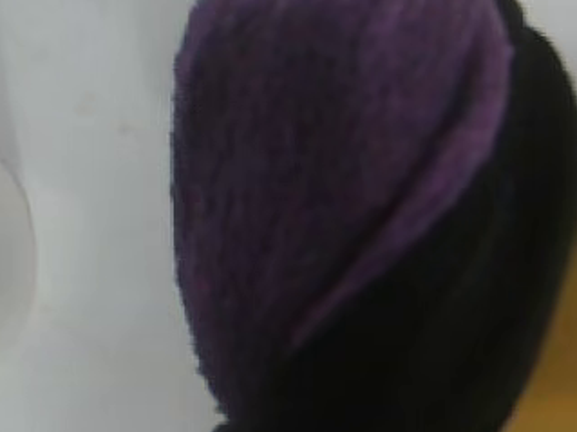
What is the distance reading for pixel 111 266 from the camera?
168 millimetres

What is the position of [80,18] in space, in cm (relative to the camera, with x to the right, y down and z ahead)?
(-3.7, -3.5, 16.6)

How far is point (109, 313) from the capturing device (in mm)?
169

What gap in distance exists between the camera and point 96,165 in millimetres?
167

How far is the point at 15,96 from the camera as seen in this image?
0.170 metres

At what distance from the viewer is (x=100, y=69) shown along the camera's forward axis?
16.6 centimetres

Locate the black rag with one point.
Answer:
[342,255]

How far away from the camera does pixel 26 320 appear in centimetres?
17.3

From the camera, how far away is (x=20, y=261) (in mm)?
165

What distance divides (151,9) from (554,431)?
0.323 feet

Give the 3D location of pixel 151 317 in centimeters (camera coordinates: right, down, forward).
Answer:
(-2.5, 1.8, 16.7)

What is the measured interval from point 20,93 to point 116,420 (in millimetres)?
62

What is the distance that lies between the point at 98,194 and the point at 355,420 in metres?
0.085

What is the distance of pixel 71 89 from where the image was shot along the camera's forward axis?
0.168 m

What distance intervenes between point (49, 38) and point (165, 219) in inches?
1.52
